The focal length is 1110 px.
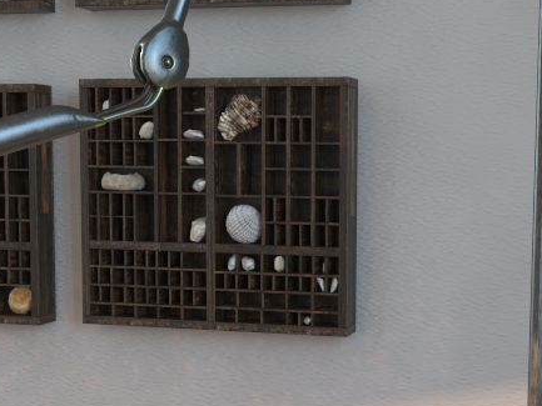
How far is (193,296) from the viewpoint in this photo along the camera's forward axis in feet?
6.08

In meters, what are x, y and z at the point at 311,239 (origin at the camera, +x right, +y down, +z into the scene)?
(0.06, 0.06, 1.78)

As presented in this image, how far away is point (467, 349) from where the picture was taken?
1.76 meters

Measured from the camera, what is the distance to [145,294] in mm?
1916

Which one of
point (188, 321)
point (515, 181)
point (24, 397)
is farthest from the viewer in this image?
point (24, 397)

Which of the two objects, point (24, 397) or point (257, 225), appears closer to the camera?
point (257, 225)

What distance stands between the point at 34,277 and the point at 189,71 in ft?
1.45

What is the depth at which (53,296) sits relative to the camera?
1988mm

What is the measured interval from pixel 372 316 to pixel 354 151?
272mm

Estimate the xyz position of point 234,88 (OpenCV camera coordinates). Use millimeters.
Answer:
(-58, -188, 1847)

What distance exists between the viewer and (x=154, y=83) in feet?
2.44

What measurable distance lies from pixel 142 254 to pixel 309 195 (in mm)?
313

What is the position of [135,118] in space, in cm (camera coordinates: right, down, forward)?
(-22, -14, 187)

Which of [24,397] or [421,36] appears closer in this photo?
[421,36]

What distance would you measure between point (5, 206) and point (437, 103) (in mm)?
762

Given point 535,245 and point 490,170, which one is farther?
point 490,170

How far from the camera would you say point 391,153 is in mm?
1805

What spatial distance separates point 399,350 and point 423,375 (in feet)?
0.18

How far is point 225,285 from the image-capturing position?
1.83m

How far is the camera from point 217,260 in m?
1.85

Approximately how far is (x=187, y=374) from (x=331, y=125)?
1.63ft

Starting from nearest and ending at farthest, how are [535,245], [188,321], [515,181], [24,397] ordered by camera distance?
[535,245], [515,181], [188,321], [24,397]

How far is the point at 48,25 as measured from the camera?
79.1 inches
